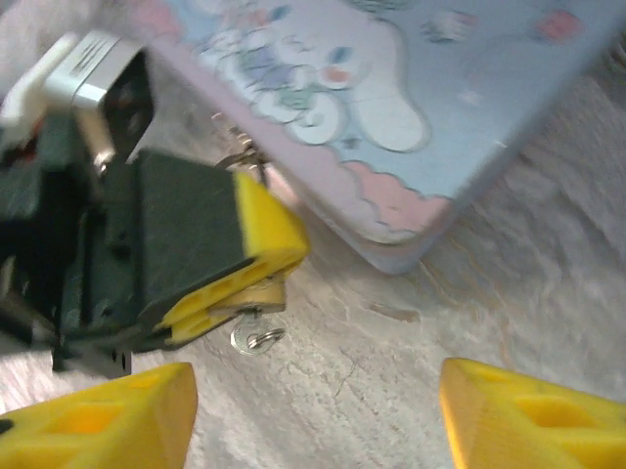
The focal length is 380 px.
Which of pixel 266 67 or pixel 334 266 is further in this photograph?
pixel 334 266

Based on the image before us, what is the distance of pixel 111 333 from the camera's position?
10.9 cm

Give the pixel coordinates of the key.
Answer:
(249, 339)

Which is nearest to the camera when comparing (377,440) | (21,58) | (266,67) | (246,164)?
(266,67)

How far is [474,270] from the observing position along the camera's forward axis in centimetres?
18.2

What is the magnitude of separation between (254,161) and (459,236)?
0.119 m

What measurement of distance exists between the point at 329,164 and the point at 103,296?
81 mm

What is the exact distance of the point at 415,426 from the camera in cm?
16.9

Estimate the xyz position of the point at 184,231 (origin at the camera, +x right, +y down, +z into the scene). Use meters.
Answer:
(-0.041, -0.001, 0.121)

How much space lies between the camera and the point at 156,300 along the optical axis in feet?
0.355

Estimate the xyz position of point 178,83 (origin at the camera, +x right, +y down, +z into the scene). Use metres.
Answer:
(-0.089, -0.100, 0.250)

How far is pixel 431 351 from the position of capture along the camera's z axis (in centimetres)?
17.6

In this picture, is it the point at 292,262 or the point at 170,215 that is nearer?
the point at 170,215

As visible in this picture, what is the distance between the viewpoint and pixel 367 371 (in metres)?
0.180

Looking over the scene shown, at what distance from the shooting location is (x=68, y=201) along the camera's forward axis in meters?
0.114

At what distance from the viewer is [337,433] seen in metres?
0.175

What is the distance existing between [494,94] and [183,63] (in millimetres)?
118

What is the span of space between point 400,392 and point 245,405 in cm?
7.6
